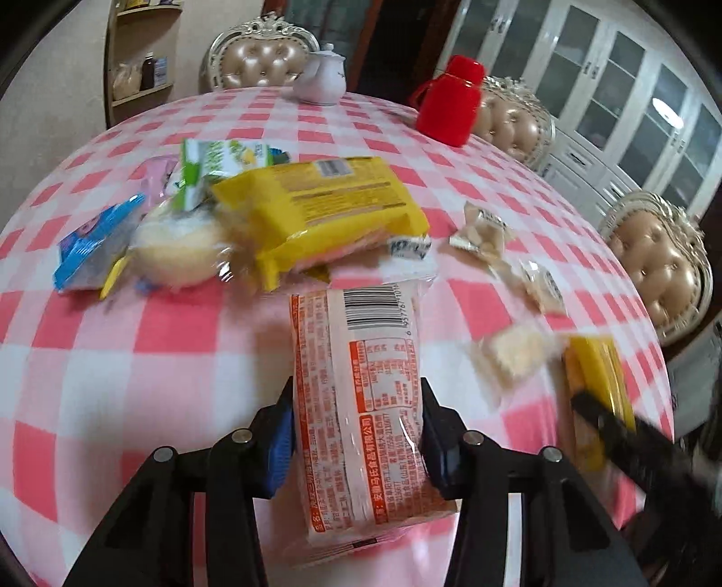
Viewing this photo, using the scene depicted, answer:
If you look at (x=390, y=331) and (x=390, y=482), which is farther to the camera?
(x=390, y=331)

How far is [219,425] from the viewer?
11.3cm

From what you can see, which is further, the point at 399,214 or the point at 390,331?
the point at 399,214

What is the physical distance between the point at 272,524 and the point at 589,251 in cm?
62.0

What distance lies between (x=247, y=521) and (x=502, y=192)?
522mm

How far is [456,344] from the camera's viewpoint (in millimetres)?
172

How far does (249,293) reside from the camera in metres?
0.163

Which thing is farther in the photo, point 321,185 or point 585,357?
point 585,357

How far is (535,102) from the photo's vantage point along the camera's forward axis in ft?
2.459

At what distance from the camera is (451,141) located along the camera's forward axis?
1.672ft

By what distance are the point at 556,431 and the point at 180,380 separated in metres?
0.241

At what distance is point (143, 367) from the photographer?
0.116 m

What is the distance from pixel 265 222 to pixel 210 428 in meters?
0.101

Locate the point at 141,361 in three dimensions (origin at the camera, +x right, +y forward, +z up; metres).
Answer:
(-0.119, 0.117, -0.029)

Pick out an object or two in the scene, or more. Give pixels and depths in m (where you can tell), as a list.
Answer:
- blue packet (95, 252)
- orange-printed clear packet (361, 407)
- green-and-white packet (216, 166): 0.129 m

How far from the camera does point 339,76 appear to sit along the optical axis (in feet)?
1.487

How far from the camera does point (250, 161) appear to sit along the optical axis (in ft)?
0.476

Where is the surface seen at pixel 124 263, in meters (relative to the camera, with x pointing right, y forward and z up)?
(-0.141, 0.123, 0.028)
